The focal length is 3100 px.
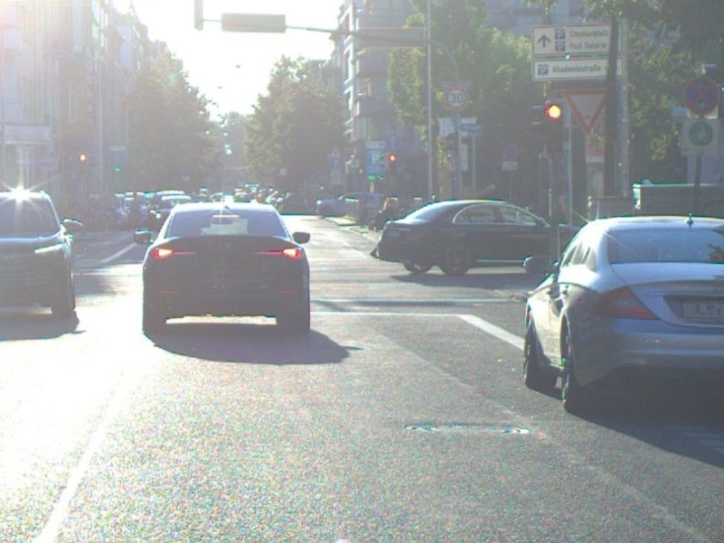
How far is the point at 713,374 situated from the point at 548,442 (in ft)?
8.87

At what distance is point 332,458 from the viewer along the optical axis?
1701cm

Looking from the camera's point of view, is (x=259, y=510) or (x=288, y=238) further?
(x=288, y=238)

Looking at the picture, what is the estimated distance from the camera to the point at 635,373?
2114 centimetres

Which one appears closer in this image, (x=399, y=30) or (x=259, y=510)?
(x=259, y=510)

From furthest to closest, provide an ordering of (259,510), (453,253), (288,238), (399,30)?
(399,30) > (453,253) > (288,238) > (259,510)

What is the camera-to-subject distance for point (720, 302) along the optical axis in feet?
69.5

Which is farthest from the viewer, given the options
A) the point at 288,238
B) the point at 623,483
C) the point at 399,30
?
the point at 399,30

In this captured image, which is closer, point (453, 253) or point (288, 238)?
point (288, 238)

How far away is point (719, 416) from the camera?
2174 cm

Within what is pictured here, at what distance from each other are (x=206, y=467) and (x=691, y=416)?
20.4 ft

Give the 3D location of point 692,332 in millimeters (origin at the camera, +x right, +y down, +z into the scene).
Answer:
(2209, 405, 20839)

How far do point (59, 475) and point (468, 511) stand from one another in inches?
94.0

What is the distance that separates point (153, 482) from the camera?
1541 centimetres

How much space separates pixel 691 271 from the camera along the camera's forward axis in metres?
21.3

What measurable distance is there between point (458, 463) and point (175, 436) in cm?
196

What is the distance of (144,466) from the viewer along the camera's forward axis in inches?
642

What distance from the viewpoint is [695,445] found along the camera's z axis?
19.0 m

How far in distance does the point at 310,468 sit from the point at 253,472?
39 cm

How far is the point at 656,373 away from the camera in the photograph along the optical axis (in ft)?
69.3

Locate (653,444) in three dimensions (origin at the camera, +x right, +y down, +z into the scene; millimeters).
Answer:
(1764, 1042, 18898)

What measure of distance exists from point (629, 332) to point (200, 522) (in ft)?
26.4

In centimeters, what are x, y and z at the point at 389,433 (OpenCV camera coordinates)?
(16, 98, 1905)
